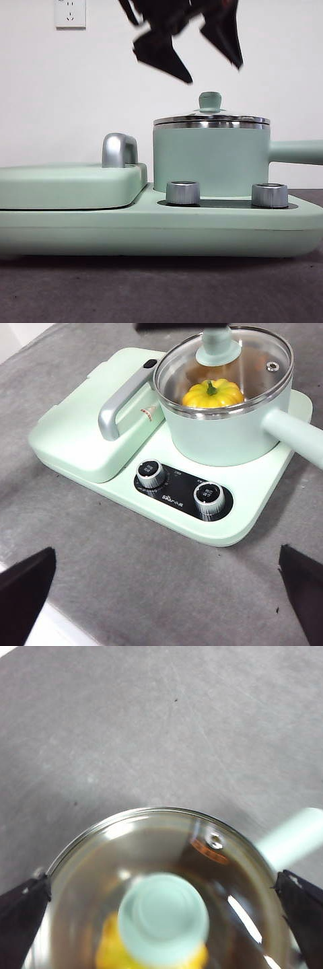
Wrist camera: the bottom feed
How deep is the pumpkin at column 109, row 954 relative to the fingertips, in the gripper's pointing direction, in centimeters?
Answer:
approx. 4.5 cm
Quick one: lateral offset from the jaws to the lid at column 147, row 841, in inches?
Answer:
left: 0.5 in
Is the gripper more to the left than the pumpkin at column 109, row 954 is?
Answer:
no
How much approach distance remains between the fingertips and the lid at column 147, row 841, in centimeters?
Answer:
approx. 8.9 cm
